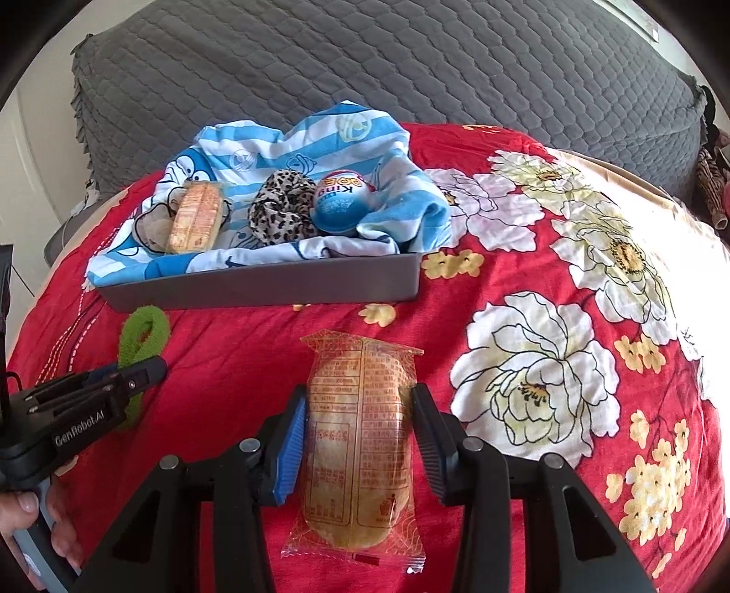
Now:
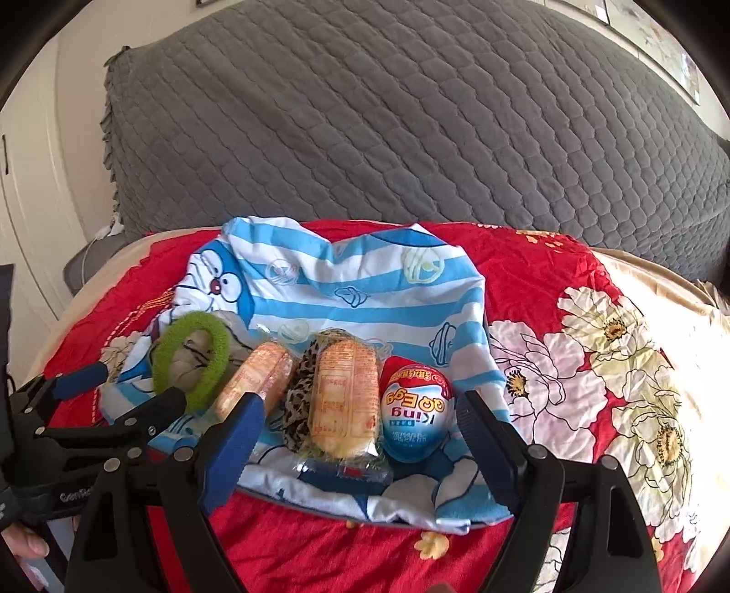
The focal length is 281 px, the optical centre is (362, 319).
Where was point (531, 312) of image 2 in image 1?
[461, 163]
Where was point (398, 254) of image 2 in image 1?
[333, 121]
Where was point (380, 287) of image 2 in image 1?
[323, 150]
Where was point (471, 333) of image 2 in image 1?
[394, 152]
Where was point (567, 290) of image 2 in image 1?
[497, 151]
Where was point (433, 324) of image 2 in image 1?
[369, 172]
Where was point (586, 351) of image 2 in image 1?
[518, 185]
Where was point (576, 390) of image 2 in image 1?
[508, 204]
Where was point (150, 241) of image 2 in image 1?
[127, 188]
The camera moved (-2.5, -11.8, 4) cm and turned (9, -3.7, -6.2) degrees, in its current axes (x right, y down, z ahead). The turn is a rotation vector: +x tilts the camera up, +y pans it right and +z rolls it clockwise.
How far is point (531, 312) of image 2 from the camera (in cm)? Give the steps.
Same point in image 1: (461, 163)
Lens distortion: too large to triangulate
Depth ≈ 25.8 cm
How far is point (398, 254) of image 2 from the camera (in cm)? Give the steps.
Same point in image 1: (333, 121)
Lens distortion: too large to triangulate
Depth ≈ 24.2 cm
